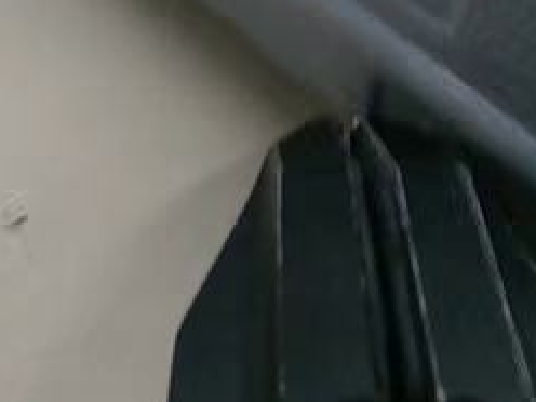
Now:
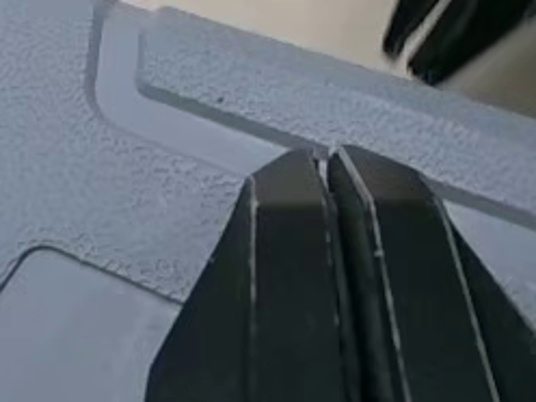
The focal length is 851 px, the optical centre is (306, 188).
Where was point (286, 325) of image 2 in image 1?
on the gripper
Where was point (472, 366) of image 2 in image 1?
on the gripper
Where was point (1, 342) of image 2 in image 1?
out of view
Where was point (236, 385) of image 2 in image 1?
on the gripper
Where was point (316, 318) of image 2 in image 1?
on the gripper
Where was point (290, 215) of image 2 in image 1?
on the gripper
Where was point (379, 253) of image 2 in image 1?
on the gripper
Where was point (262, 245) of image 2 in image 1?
on the gripper
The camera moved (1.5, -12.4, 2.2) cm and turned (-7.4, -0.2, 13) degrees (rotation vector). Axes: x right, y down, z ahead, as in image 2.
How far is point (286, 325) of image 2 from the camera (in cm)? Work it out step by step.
Match in image 1: it moves with the camera, so can't triangulate
Depth by eye ≈ 6.4 cm
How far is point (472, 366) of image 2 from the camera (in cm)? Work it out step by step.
Match in image 1: it moves with the camera, so can't triangulate
Depth by eye ≈ 6.2 cm
